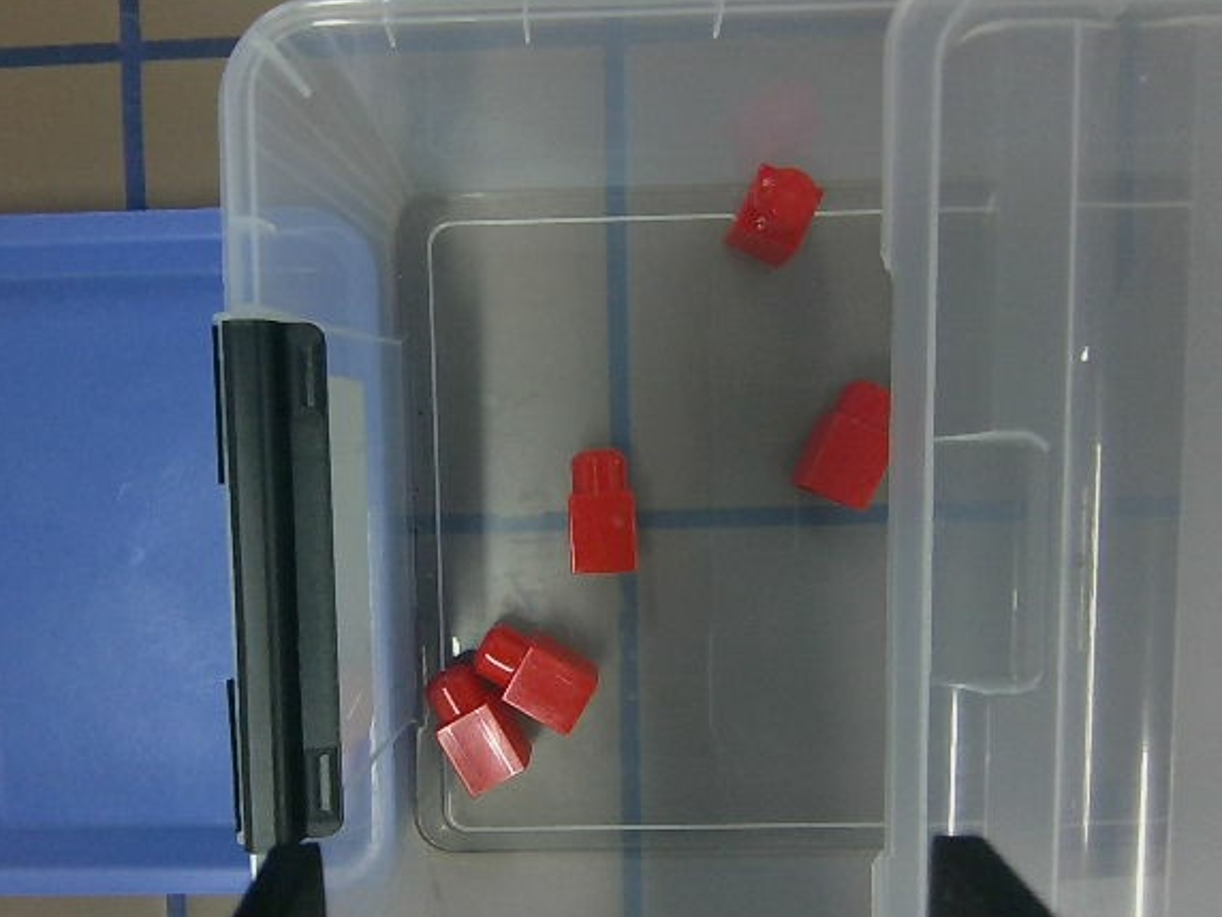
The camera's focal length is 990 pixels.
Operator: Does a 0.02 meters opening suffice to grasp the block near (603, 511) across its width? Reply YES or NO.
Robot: NO
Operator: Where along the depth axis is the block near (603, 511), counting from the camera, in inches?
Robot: 18.0 inches
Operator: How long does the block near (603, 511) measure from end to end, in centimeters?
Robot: 5.9 centimeters
